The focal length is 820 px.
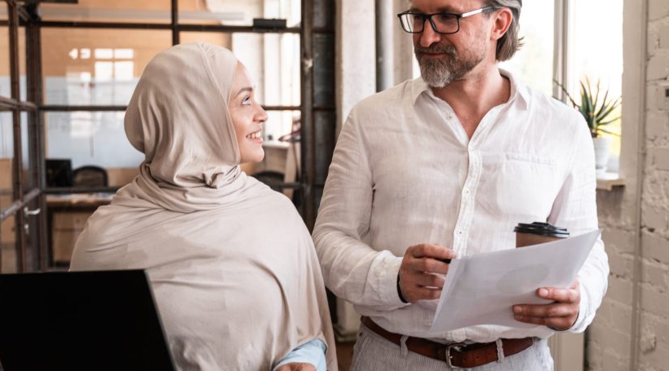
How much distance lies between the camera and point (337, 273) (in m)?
1.70

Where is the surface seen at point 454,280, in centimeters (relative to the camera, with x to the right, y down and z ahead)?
(19, 15, 129)

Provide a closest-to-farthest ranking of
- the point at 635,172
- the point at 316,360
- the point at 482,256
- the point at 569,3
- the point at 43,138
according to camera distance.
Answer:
the point at 482,256 → the point at 316,360 → the point at 635,172 → the point at 569,3 → the point at 43,138

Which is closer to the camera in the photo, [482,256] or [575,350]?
[482,256]

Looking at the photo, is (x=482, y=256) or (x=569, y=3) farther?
(x=569, y=3)

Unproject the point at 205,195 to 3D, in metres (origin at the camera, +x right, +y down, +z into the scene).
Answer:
(-0.24, 0.02, 1.49)

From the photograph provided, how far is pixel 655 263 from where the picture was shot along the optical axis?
2599 millimetres

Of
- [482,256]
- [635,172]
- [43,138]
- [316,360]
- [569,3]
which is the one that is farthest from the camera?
[43,138]

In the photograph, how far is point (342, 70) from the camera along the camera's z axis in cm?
538

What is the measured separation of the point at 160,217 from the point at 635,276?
1.80 metres

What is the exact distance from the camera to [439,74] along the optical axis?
5.57ft

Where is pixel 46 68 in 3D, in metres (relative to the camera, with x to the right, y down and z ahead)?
(-1.82, -0.74, 5.12)

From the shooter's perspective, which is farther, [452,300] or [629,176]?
[629,176]

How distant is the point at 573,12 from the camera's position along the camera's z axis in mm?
3417

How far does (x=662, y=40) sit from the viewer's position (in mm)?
2503

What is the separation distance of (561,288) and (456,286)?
0.23 meters

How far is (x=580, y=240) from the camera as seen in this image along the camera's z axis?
1.30m

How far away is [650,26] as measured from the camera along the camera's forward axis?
101 inches

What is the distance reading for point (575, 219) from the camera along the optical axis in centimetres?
174

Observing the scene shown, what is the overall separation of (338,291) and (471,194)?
1.11 feet

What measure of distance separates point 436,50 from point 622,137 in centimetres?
129

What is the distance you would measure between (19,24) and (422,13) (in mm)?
3187

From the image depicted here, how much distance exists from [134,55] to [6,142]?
5.78 ft
